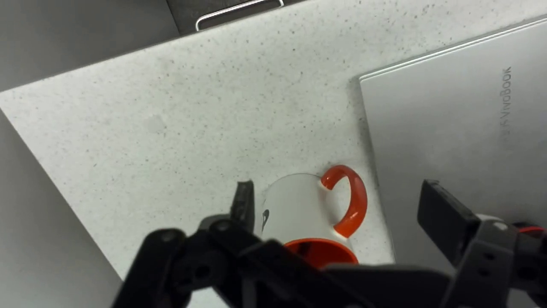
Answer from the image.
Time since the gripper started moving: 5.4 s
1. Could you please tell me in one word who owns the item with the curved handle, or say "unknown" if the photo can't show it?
Unknown
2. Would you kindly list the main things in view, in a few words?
Mug, speckled countertop, grey laptop-like slab, black gripper, metal handle
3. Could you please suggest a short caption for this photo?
Robot gripper above a countertop
4. Of the point at (53,103) and the point at (194,25), which lies nearer to the camera?
The point at (53,103).
5. distance camera the point at (278,45)
About 26.8 cm.
6. I'd like the distance from the camera to the mug located at (295,205).
About 28.0 cm.
7. From where the camera is, is the point at (189,112) the more distant one compared to the point at (193,236)?
Yes.
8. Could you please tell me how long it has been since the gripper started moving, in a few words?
5.4 s
